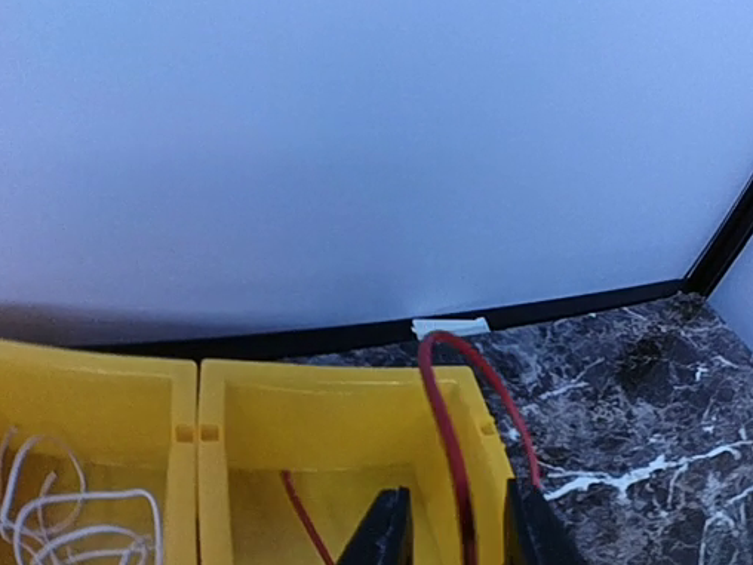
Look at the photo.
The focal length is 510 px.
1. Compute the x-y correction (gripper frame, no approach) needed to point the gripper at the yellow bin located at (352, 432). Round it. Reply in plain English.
To line the gripper up with the yellow bin located at (352, 432) in its own frame, it should move 0.05 metres to the left and 0.08 metres down.
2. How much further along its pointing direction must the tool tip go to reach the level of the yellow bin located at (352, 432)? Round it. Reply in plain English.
Along where the gripper points, the separation between its tips and the yellow bin located at (352, 432) is 0.10 metres.
